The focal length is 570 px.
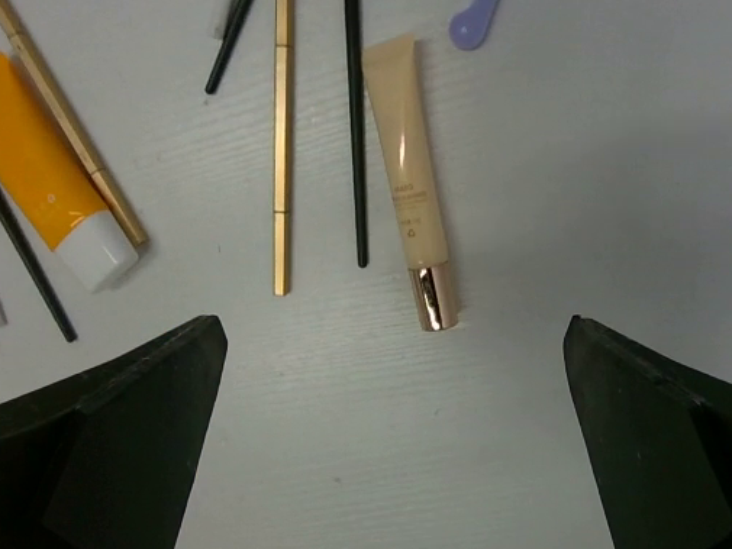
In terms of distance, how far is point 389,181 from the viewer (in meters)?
0.241

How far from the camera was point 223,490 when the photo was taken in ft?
0.997

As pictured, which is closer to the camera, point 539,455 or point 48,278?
point 539,455

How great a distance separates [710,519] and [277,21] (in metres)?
0.234

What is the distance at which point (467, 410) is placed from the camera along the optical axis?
0.886 feet

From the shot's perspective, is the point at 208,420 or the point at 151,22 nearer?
the point at 208,420

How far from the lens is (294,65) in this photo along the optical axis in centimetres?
24.9

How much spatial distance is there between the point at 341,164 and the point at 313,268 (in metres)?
0.050

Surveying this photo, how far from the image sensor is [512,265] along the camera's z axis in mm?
251

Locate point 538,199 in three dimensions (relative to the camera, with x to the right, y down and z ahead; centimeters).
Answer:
(7.5, -3.3, 24.3)

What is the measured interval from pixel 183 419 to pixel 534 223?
0.568ft

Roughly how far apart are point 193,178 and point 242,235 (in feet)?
0.115

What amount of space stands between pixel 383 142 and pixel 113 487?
6.92 inches

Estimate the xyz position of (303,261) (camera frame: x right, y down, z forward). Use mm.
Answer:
(-29, -6, 269)

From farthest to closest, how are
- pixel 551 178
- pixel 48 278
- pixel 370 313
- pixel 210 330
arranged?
1. pixel 48 278
2. pixel 370 313
3. pixel 551 178
4. pixel 210 330

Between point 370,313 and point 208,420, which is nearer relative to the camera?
point 208,420

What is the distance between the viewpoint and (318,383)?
281 mm

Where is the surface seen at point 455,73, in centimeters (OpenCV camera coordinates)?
(3.8, -8.6, 23.8)

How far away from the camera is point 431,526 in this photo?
0.287 metres

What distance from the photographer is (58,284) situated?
29.5 centimetres

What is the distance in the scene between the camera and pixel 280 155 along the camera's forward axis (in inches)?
10.04

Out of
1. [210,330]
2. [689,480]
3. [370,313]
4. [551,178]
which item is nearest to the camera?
[689,480]

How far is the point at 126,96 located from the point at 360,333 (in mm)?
156
